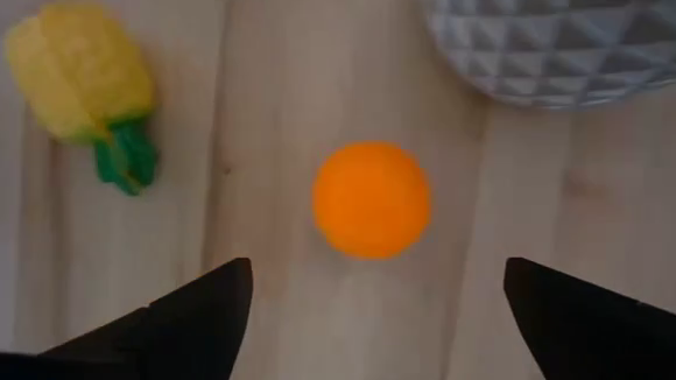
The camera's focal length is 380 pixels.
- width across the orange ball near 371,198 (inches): 2.0
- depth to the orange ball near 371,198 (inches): 6.1
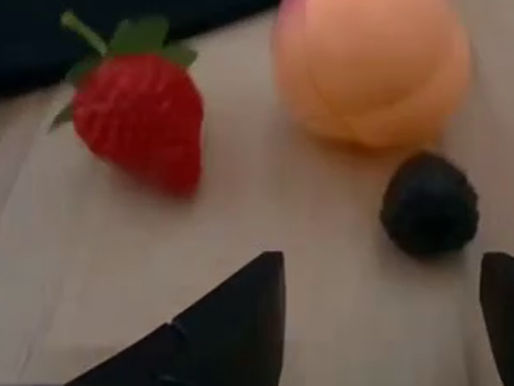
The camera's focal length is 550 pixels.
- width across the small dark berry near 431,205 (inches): 0.9
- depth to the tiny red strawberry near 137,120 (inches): 5.2
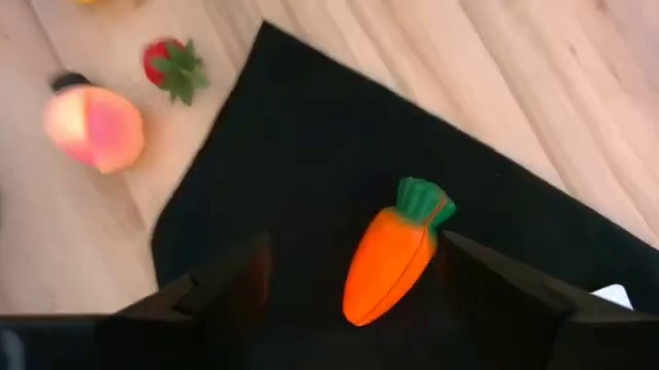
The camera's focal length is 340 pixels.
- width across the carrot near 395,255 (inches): 1.5
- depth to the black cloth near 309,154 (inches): 8.5
